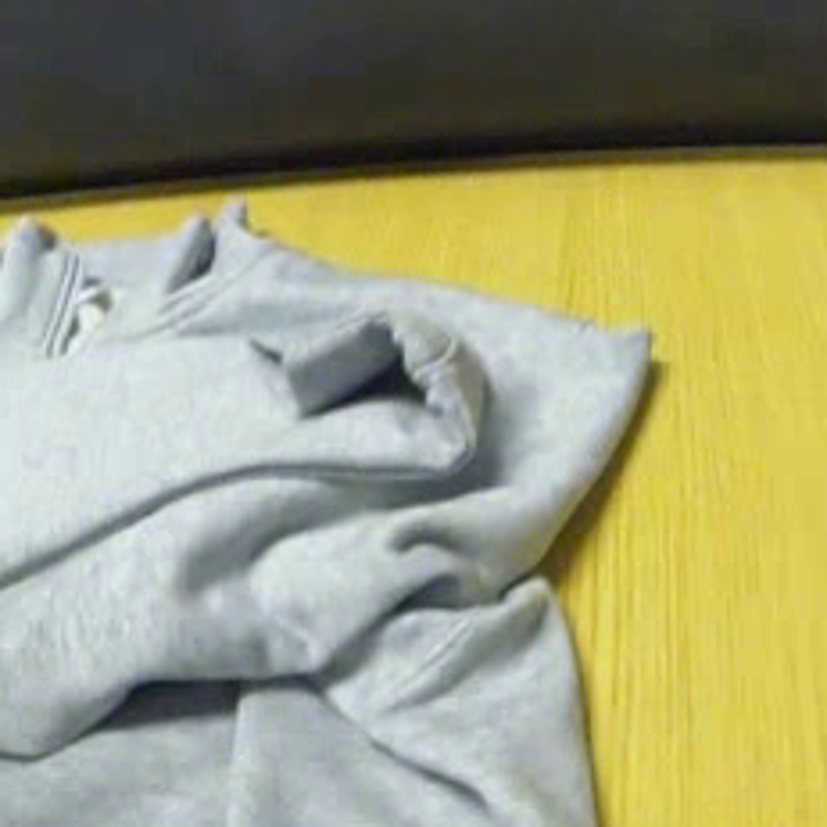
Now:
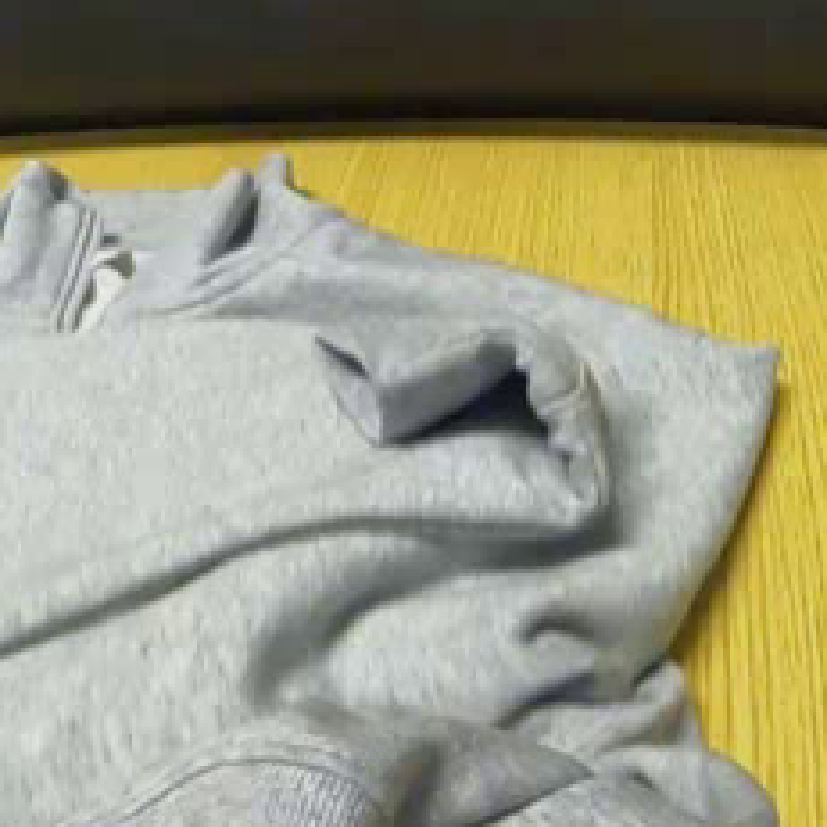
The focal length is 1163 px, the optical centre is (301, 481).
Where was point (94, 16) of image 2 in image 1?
[72, 85]
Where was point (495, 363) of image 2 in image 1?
[377, 338]
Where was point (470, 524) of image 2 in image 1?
[359, 467]
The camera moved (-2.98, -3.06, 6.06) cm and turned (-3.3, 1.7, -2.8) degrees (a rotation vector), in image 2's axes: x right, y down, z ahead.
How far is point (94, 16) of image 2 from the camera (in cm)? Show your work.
Same point in image 1: (72, 85)
Lens distortion: too large to triangulate
Estimated depth ≈ 52.6 cm
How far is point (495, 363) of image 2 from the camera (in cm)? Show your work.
Same point in image 1: (377, 338)
Lens distortion: too large to triangulate
Estimated depth ≈ 27.6 cm
